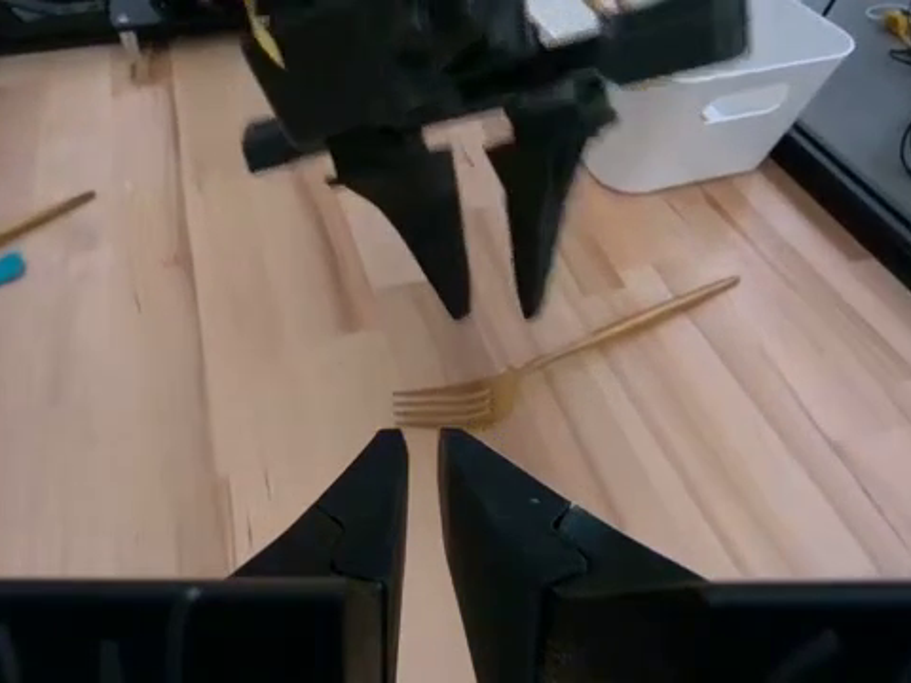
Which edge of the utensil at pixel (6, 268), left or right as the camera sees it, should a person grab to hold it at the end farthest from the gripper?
Left.
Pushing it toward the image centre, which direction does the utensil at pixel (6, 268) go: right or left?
Right.
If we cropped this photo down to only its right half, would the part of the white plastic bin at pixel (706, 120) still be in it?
Yes.
